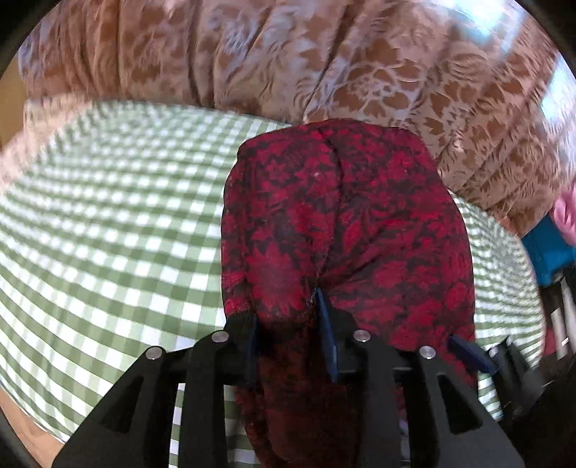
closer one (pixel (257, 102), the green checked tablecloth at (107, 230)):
The green checked tablecloth at (107, 230).
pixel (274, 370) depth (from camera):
0.099m.
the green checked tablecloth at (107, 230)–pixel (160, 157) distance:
0.132m.
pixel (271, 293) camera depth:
0.106m.
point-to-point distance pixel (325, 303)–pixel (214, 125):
0.356m.
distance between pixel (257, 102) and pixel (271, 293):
0.423m.
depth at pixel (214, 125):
0.332m.
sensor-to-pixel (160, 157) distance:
0.256m.
